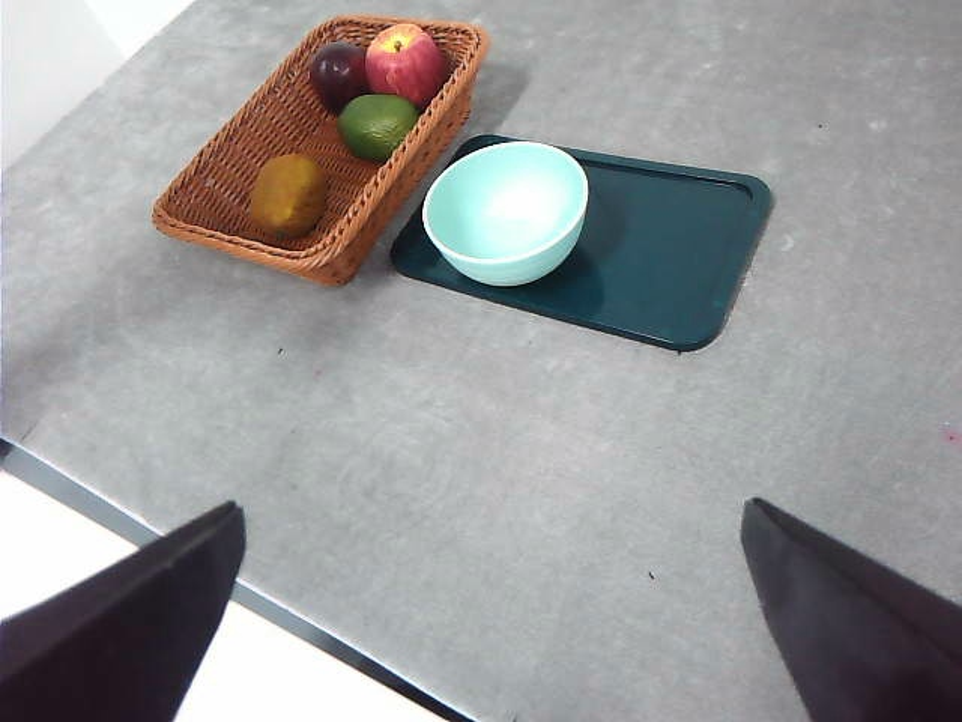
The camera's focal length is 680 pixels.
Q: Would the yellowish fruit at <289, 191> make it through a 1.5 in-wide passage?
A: no
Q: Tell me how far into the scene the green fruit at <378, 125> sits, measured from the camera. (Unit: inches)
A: About 22.4 in.
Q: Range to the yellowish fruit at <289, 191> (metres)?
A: 0.542 m, roughly.
